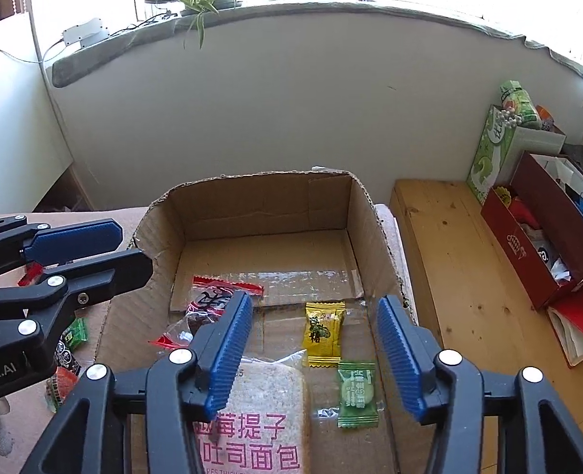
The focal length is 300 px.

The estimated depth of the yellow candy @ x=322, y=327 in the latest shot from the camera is 190 millimetres.
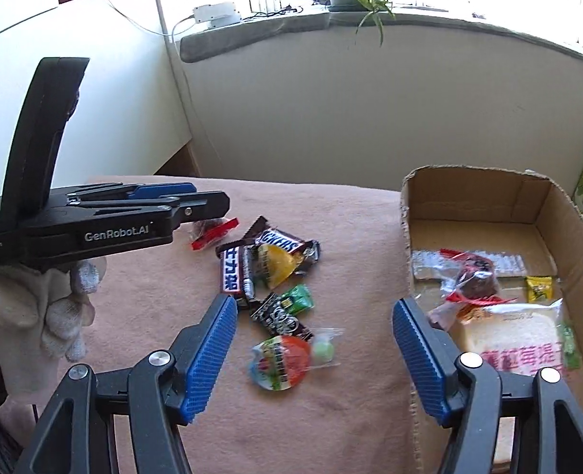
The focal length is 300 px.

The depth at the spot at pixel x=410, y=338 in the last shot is 91 millimetres.
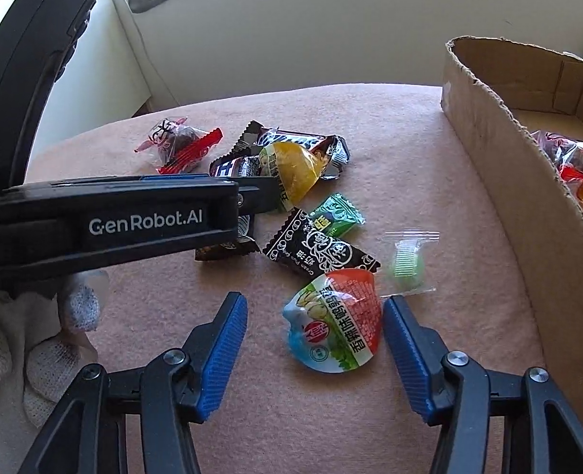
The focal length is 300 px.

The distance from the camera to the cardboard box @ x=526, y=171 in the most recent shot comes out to 89 millimetres.
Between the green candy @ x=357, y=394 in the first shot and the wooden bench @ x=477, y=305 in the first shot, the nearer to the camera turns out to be the green candy.
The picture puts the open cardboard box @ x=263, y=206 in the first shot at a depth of 250 millimetres.
